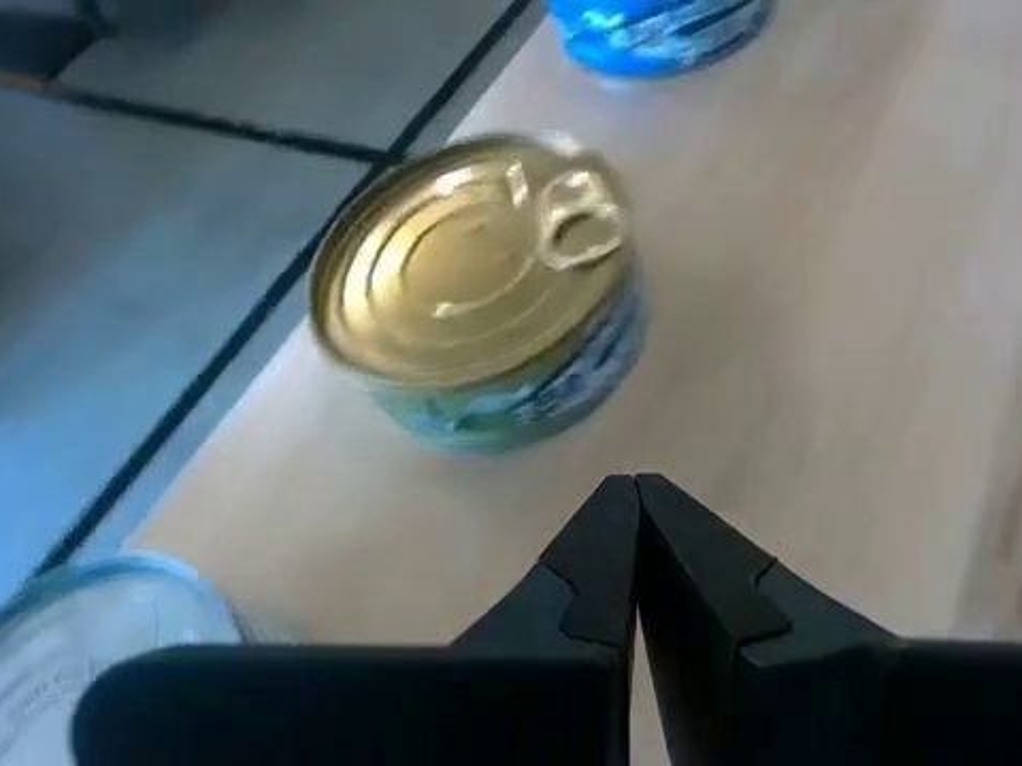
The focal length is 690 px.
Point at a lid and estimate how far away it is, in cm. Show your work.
Location: (471, 264)
Endpoints: (318, 330), (623, 193)
Size in pixels = √((623 − 318)² + (330 − 193)²) = 334 px
True size ≈ 8.4 cm
Depth = focal length × true size ÷ size in pixels = 690 × 8.4 ÷ 334 = 17.4 cm
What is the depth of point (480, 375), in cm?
15.5
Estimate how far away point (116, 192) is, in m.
2.343
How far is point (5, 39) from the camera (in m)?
3.408
